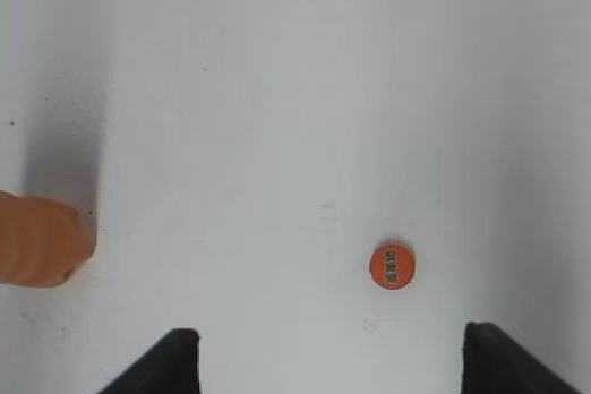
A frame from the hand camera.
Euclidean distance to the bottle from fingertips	29.8cm
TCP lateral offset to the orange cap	Right 4.3cm
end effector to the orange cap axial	21.3cm
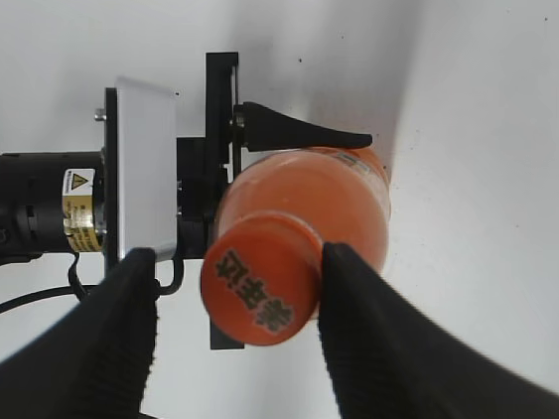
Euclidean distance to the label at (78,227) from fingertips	14.7cm
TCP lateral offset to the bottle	Right 1.9cm
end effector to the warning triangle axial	12.4cm
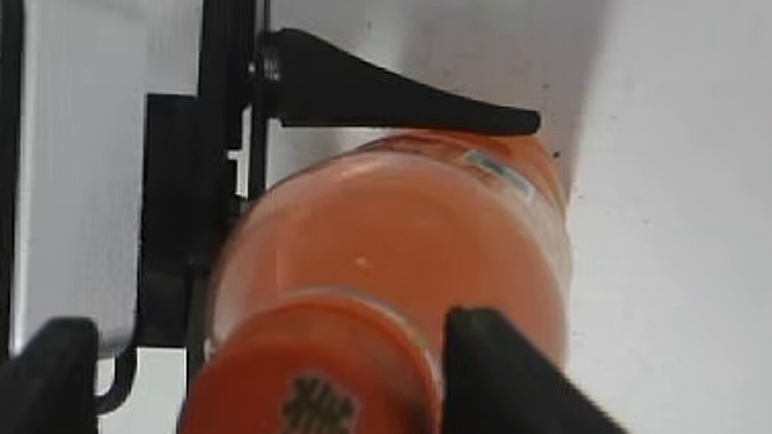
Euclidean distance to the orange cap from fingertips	1.3cm
